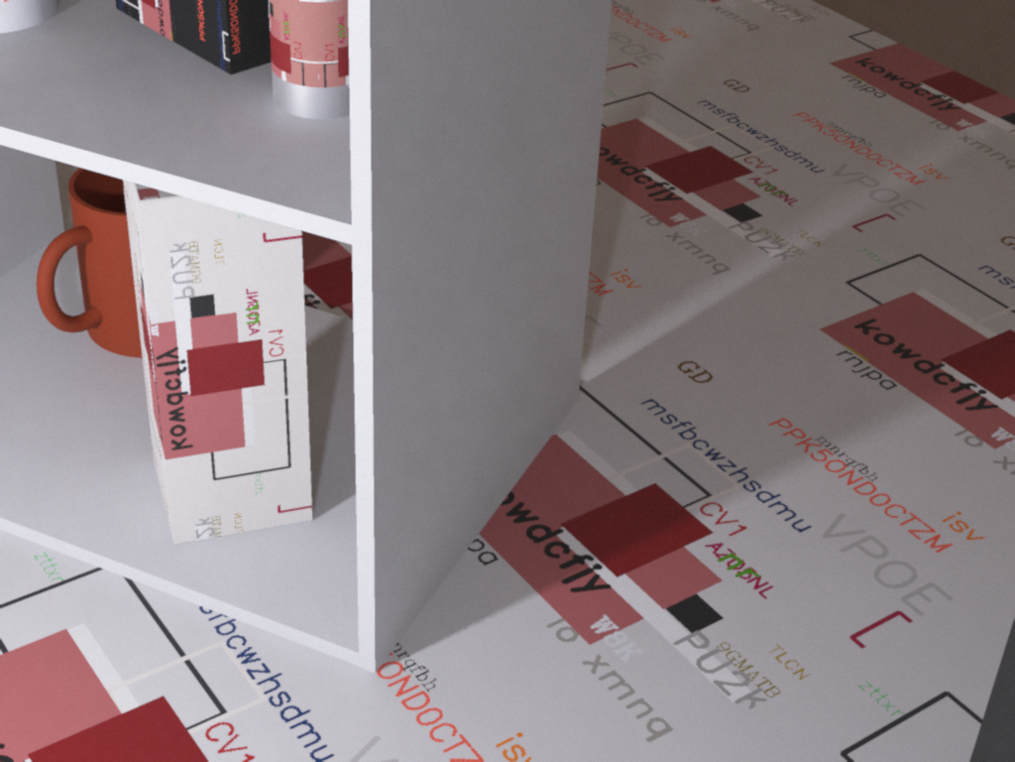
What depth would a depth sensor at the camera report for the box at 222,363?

762mm.

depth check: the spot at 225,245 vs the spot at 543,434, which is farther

the spot at 543,434

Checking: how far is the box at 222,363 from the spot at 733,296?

Around 407mm, point to point.

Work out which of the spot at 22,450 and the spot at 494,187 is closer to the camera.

Looks like the spot at 494,187.

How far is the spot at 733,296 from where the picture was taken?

About 1050mm.

